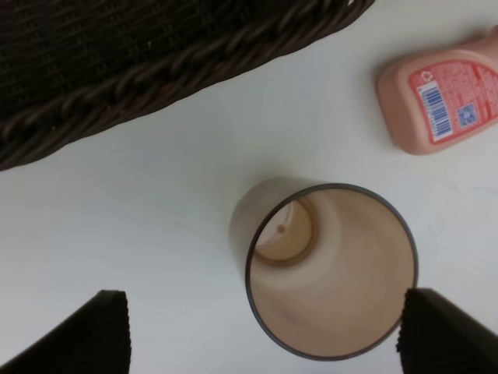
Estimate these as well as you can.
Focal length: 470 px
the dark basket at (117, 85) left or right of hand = Left.
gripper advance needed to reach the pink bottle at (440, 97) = 149 mm.
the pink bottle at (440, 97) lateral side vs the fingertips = Right.
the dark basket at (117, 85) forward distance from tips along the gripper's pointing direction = 59 mm.
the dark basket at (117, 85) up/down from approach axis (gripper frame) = Up 46 mm.
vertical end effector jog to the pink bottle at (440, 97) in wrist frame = Up 22 mm.
